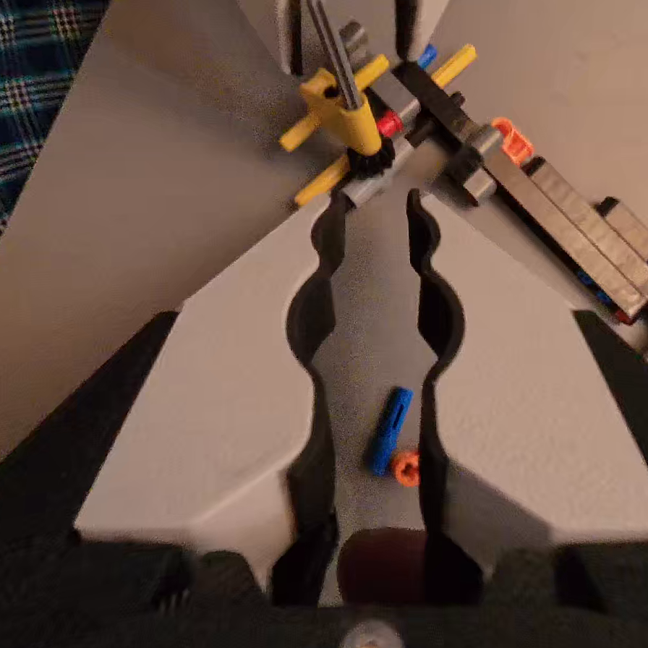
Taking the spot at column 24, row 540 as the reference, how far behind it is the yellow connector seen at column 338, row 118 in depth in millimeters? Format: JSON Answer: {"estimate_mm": 80}
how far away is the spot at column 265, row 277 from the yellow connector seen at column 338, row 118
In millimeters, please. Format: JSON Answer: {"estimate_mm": 67}
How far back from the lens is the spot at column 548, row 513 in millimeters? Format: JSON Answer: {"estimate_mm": 66}
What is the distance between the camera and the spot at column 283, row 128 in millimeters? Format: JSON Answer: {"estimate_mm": 170}
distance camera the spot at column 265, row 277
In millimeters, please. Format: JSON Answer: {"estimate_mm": 102}
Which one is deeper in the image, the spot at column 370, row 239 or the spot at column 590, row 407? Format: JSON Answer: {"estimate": "spot at column 370, row 239"}
